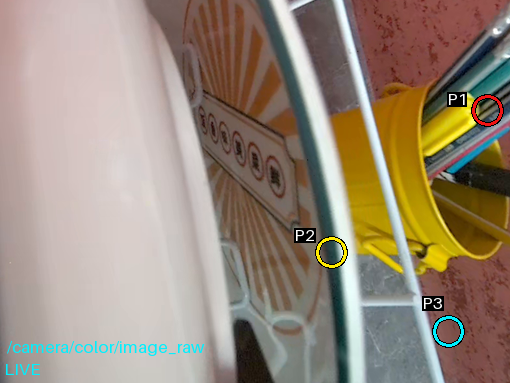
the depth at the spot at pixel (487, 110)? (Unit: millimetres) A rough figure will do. 229 millimeters
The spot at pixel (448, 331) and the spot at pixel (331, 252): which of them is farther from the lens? The spot at pixel (448, 331)
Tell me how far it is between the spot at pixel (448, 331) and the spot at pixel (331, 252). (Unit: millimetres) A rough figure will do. 470 millimeters
